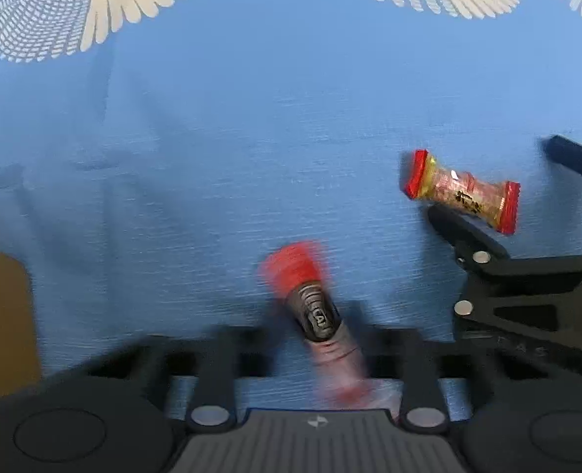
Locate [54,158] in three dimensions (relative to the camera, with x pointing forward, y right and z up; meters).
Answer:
(0.189, -0.148, 0.046)

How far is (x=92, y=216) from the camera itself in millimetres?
179

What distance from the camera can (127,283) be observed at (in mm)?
169

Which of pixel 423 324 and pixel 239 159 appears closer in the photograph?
pixel 423 324

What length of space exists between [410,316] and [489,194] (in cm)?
8.0

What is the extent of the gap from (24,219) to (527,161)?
31.1 cm

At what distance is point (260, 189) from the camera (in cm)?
18.3

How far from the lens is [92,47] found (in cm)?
21.3

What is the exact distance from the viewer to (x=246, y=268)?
0.563 ft

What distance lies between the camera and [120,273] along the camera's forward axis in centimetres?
17.0

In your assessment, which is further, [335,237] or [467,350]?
[335,237]

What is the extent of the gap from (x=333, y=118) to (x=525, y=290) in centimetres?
13.3

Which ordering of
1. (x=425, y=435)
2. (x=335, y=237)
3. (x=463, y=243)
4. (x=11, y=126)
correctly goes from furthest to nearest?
(x=11, y=126) > (x=335, y=237) > (x=463, y=243) > (x=425, y=435)

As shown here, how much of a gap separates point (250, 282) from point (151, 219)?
0.200 feet

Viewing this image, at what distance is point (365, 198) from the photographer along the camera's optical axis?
182mm

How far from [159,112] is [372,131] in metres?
0.12

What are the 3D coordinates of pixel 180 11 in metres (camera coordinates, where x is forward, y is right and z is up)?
(0.220, -0.083, 0.160)

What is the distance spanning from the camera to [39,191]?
0.18 m

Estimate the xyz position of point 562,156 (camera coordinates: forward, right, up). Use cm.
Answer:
(18.1, 17.0, 4.9)

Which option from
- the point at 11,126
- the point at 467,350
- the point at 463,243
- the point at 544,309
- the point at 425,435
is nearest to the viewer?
the point at 425,435

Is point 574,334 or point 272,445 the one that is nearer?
point 272,445

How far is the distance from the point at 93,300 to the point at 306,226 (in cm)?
11.6

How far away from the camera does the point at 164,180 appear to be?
18.4 cm
